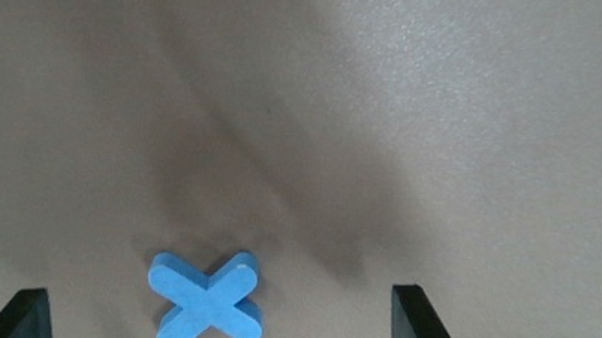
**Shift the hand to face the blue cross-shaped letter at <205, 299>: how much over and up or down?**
0.5 centimetres to the left; 0.3 centimetres down

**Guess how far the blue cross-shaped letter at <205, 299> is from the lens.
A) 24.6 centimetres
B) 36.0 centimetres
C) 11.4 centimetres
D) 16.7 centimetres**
D)

